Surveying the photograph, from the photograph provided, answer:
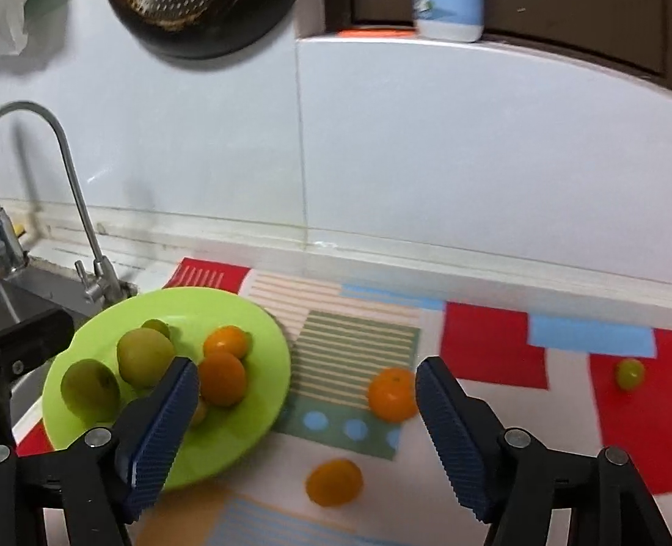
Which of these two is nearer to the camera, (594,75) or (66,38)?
(594,75)

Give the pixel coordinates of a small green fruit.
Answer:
(629, 374)

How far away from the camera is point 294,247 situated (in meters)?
0.39

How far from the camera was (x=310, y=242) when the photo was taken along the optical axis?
1.271 ft

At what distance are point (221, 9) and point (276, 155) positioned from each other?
14.8 centimetres

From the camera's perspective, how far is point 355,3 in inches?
11.76

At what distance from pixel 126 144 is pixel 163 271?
164 millimetres

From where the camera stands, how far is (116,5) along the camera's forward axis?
245 millimetres

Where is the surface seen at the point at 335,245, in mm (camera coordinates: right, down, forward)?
(0, -28, 381)

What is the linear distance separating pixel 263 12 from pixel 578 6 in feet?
0.97

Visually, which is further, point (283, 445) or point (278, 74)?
point (278, 74)

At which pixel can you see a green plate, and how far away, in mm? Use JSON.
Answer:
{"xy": [241, 425], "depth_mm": 242}

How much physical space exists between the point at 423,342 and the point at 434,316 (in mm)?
31

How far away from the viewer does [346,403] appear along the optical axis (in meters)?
0.28

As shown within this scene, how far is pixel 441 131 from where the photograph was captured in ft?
0.95

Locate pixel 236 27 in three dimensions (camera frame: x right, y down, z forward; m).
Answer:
(-0.079, -0.202, 0.254)

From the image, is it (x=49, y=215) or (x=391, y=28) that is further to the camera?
(x=49, y=215)

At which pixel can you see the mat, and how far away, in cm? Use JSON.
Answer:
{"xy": [485, 358], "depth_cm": 30.5}

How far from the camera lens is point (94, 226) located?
45.4cm

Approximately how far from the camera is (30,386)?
0.926 feet
